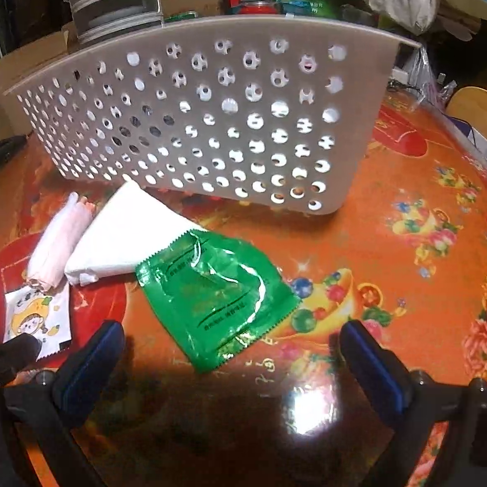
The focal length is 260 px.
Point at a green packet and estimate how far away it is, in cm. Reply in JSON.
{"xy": [215, 292], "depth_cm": 12.5}
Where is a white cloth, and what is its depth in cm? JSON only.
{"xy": [134, 225], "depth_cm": 13.9}
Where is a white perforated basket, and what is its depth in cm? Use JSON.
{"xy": [259, 109], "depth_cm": 10.4}
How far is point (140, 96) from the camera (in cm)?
11.1
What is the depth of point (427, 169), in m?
0.203
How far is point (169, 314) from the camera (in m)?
0.124
